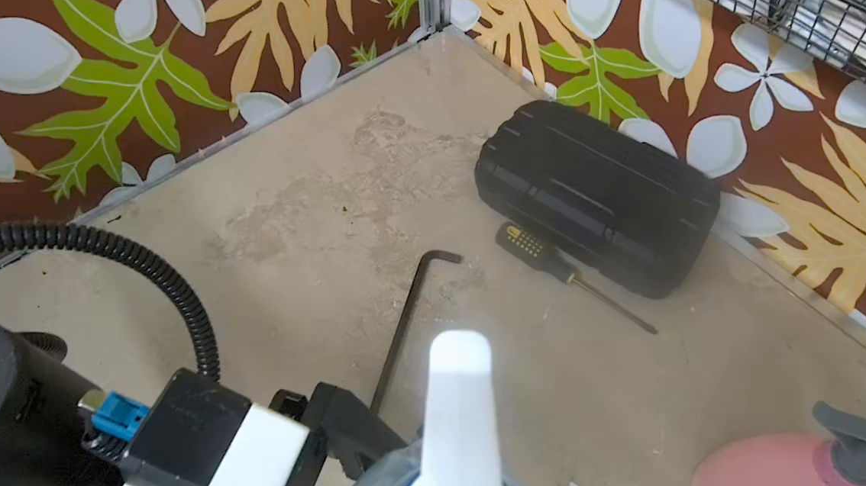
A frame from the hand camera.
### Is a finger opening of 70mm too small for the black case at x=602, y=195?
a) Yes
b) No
a)

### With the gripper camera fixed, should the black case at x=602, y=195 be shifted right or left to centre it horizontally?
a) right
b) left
b)

